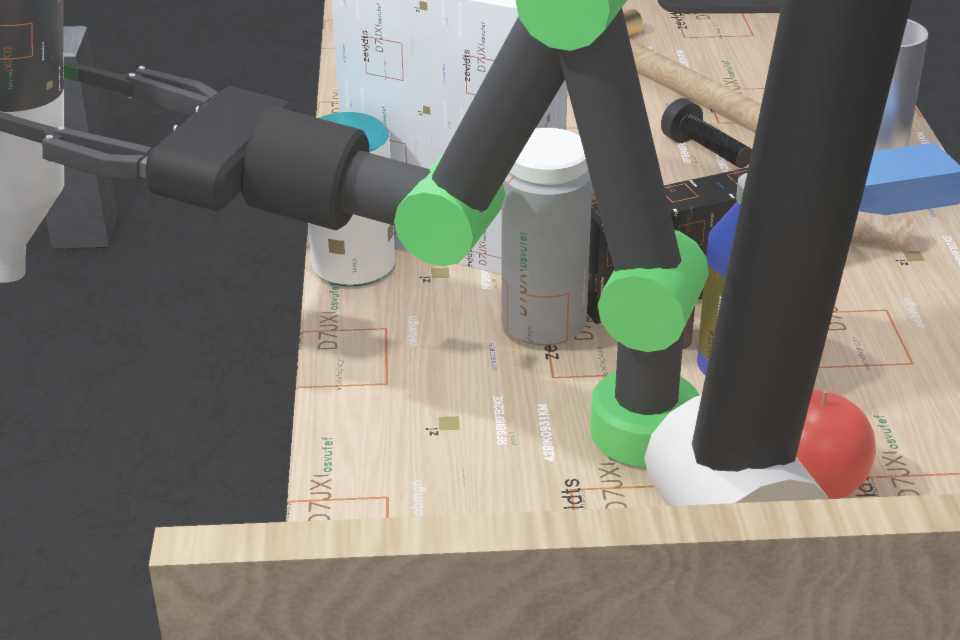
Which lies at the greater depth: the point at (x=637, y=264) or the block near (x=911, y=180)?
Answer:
The block near (x=911, y=180)
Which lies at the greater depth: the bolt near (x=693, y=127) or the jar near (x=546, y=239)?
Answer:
The bolt
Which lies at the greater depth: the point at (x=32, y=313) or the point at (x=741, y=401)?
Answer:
The point at (x=32, y=313)
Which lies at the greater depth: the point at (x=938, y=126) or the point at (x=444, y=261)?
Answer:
The point at (x=938, y=126)
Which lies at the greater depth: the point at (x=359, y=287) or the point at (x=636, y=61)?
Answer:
The point at (x=636, y=61)
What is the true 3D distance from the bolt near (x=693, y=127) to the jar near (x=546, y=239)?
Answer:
34 cm
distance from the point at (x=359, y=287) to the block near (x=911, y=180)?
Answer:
46 cm
